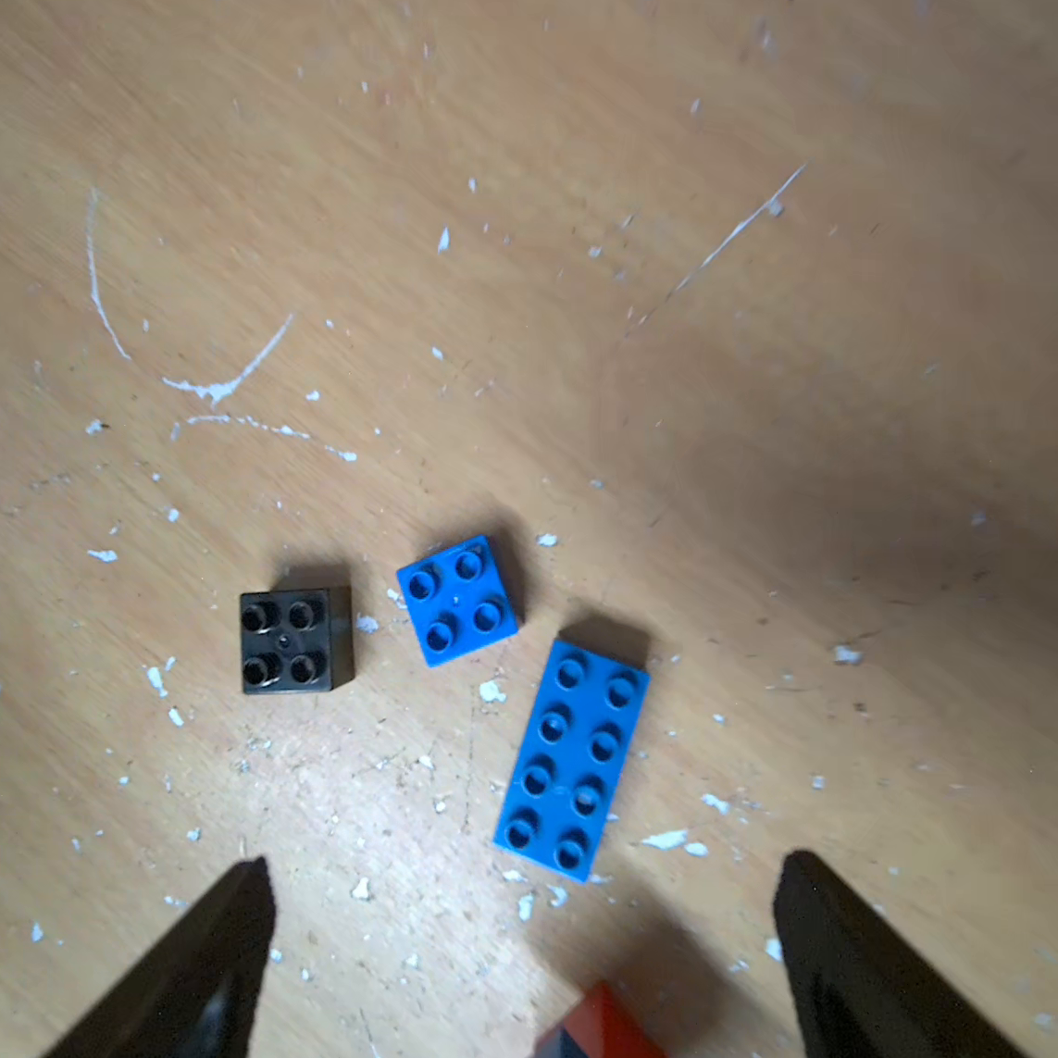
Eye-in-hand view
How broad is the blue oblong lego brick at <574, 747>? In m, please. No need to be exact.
Maybe 0.03 meters.

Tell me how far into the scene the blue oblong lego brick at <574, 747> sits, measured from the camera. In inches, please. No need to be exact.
That's 8 inches.

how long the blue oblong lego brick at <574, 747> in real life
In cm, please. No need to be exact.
Roughly 6 centimeters at its longest.

